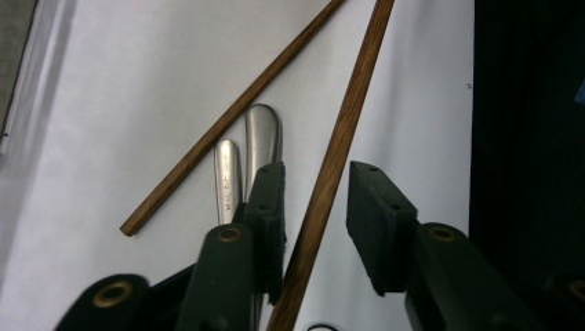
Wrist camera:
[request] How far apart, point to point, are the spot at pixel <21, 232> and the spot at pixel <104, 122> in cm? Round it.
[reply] 7
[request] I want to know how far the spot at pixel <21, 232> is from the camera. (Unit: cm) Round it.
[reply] 16
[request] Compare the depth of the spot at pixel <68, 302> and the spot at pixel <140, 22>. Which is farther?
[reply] spot at pixel <140, 22>
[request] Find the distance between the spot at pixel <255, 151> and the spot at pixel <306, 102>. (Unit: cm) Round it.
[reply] 4
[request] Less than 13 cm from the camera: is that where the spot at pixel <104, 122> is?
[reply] No.
